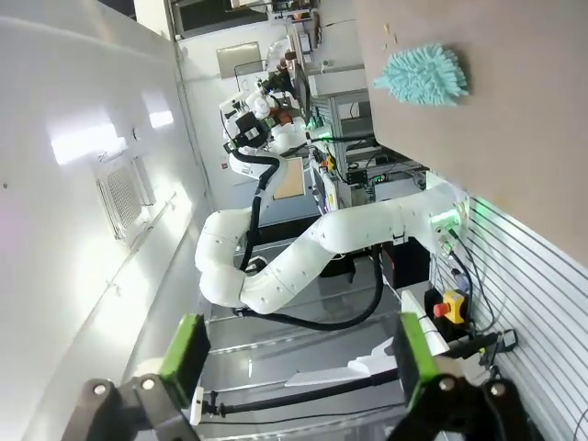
### I want to know how far the spot at [46, 174] is from the camera.
roughly 1.84 m

### Tell me the distance from the viewpoint to the spot at [474, 178].
roughly 0.50 m

### Quick one: the spot at [42, 286] nearer the lens than the spot at [78, 154]? Write 1 for yes and 0 for no.
1

